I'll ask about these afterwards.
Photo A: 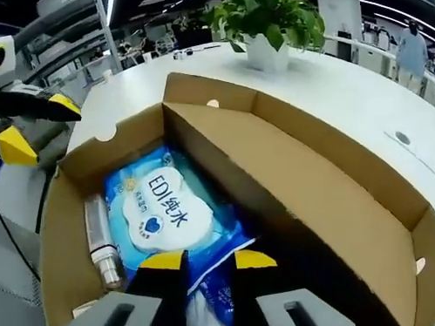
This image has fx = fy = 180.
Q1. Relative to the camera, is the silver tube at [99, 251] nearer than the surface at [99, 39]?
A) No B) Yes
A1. B

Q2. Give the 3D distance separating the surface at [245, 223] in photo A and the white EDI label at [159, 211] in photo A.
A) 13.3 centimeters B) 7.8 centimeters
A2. B

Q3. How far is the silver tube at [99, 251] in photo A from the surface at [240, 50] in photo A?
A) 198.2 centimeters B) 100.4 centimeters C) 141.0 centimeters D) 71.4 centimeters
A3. D

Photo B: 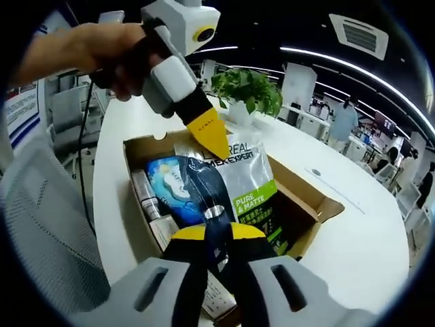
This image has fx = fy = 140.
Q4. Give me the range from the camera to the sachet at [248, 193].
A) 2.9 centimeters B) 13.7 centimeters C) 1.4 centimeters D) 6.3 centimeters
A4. B

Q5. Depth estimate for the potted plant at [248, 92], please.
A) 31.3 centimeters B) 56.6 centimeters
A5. B

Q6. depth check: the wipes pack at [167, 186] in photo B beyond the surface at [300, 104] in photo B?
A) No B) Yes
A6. A

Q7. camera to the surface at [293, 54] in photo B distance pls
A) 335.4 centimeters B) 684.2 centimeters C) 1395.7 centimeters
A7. A

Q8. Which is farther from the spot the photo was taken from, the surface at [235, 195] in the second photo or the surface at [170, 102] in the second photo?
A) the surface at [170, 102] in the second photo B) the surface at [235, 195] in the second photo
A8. B

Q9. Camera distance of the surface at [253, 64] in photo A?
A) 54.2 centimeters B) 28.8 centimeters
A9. A

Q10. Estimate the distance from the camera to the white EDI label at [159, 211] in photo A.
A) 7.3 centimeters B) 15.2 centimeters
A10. B

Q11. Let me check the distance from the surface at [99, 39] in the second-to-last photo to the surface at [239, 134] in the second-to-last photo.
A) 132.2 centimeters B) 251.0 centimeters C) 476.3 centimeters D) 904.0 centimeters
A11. B

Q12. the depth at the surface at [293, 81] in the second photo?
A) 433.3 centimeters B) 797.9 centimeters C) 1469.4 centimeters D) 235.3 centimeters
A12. A

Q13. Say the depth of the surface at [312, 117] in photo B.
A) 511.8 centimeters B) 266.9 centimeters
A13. B

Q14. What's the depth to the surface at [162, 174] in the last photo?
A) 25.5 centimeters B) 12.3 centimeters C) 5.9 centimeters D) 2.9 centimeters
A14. A

